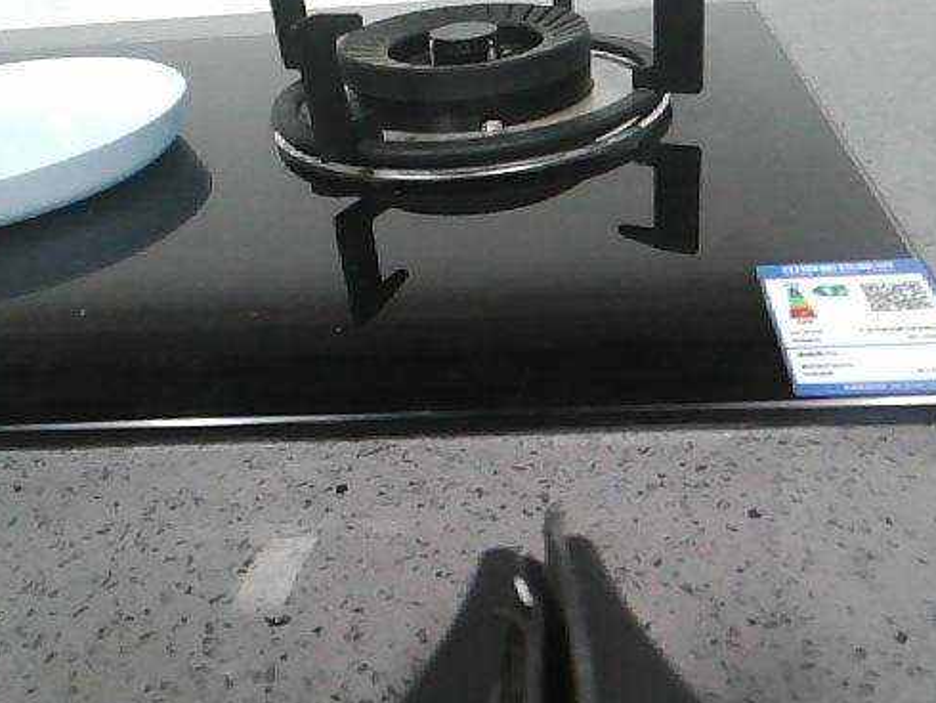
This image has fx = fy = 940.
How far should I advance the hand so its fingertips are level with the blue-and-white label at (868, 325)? roughly 5.4 in
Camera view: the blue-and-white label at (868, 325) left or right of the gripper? right
